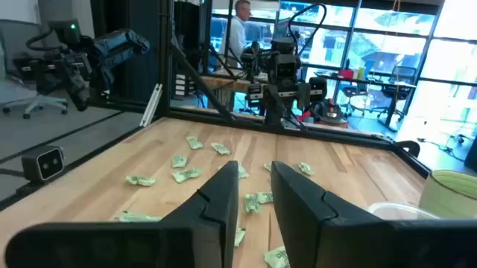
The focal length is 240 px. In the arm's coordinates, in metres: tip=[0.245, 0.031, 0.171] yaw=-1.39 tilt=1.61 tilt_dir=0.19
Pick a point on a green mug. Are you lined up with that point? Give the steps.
Green mug: pixel (448, 199)
Spot straight below the gripper: below the image
Gap right in the image ≈ 0.264 m
Gap up in the image ≈ 0.167 m
Image right, in the arm's axes = (cos(yaw), sin(yaw)) = (cos(-1.39), sin(-1.39)) = (0.180, -0.984)
Image up, in the arm's axes = (-sin(yaw), cos(yaw)) = (0.984, 0.180)
Move = gap right · image right + gap up · image up = 0.264 · (0.180, -0.984) + 0.167 · (0.984, 0.180) = (0.212, -0.230) m
New position = tip + move = (0.245, 0.031) + (0.212, -0.230) = (0.457, -0.199) m
Distance to move = √(0.212² + (-0.230)²) = 0.313 m
Lined up (within 0.02 m)? 0.313 ≥ 0.02, so no
